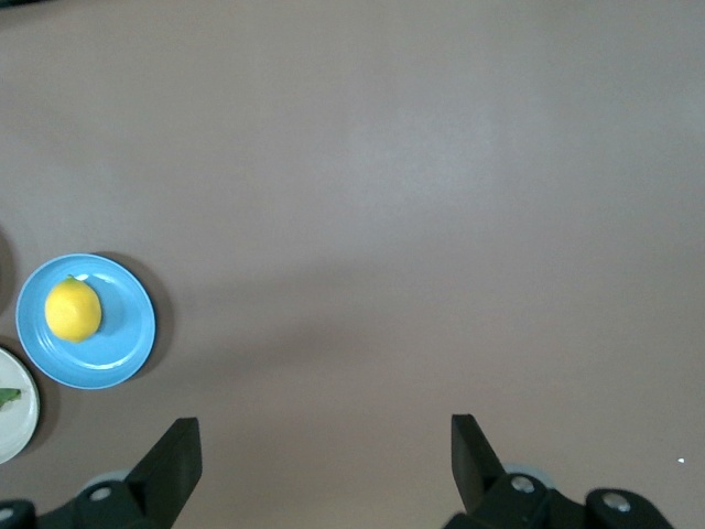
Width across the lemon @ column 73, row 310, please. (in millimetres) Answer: I'd say 79 mm.
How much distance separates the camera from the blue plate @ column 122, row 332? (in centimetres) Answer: 61.8 cm or so.
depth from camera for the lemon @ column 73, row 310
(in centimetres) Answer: The lemon @ column 73, row 310 sits about 56.6 cm away.
